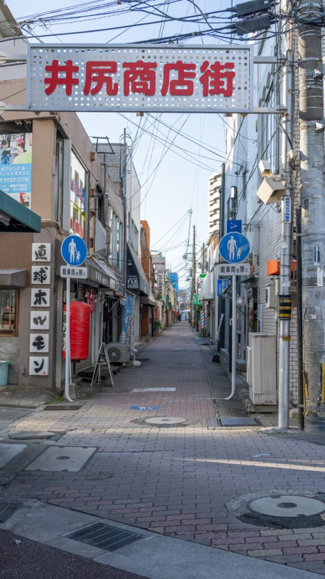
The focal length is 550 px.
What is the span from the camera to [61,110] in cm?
823

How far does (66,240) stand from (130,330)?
34.0 feet

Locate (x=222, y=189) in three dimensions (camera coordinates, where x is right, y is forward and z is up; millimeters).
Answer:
(3335, 30859, 5584)

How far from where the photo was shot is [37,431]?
923cm

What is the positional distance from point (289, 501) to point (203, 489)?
0.96 metres

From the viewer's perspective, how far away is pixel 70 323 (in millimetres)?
13070

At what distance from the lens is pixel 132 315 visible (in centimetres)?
2245

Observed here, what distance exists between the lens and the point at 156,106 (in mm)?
8125

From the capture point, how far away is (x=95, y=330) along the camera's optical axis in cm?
2080

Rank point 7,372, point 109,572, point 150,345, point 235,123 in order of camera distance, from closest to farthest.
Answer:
point 109,572 → point 7,372 → point 235,123 → point 150,345

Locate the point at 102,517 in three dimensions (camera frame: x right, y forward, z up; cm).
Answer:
(-56, 522, -214)

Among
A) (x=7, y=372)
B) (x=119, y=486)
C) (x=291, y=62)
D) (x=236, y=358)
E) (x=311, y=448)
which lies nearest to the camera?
(x=119, y=486)

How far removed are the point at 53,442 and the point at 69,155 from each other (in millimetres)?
8621

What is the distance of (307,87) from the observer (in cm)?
873

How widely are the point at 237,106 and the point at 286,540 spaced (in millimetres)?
6006

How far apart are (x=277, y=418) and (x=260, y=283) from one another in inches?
231

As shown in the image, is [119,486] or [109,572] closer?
[109,572]

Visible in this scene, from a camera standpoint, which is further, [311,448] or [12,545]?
[311,448]

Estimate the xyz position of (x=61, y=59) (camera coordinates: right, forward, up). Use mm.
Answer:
(-1500, 8219, 3406)

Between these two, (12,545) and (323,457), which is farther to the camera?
(323,457)

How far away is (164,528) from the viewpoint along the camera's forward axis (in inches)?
191

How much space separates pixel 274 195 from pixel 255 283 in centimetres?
806

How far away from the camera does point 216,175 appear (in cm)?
7775
